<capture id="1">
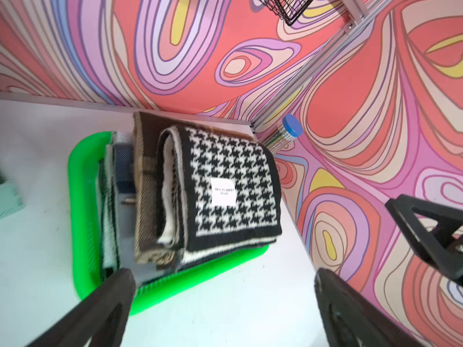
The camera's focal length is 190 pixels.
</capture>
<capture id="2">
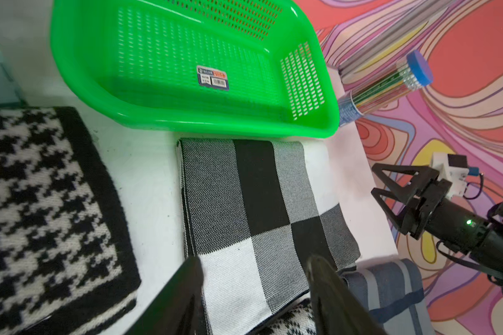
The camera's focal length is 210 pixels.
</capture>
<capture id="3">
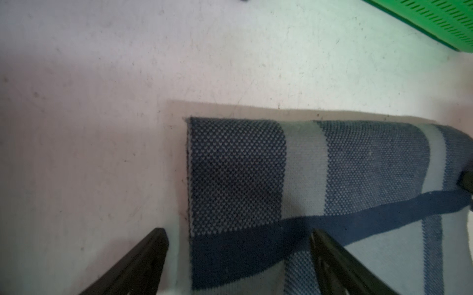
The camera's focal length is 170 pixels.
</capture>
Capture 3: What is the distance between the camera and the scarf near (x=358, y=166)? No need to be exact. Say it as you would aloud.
Eleven centimetres.

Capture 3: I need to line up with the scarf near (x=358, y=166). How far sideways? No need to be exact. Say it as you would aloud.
Eight centimetres right.

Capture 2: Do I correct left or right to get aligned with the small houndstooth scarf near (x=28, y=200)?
Left.

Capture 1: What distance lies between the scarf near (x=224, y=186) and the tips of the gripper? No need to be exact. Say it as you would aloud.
Twenty-two centimetres.

